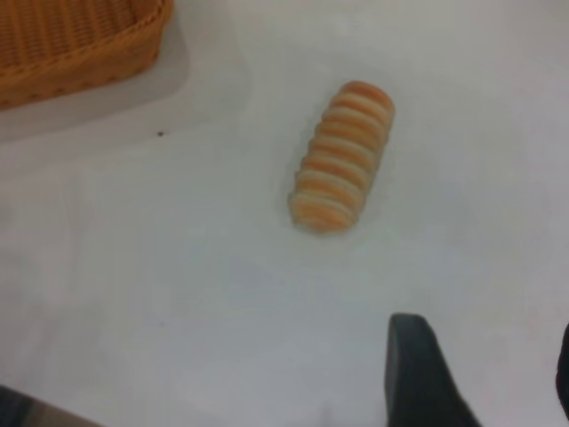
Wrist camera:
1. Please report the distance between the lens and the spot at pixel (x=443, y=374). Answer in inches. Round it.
4 in
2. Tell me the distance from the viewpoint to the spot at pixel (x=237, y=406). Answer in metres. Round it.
0.42 m
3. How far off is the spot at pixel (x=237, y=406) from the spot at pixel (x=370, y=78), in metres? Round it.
0.32 m
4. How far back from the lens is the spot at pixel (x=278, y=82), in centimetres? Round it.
52 cm
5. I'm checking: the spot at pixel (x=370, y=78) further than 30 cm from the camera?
yes
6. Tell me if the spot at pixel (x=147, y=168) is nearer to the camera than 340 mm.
no
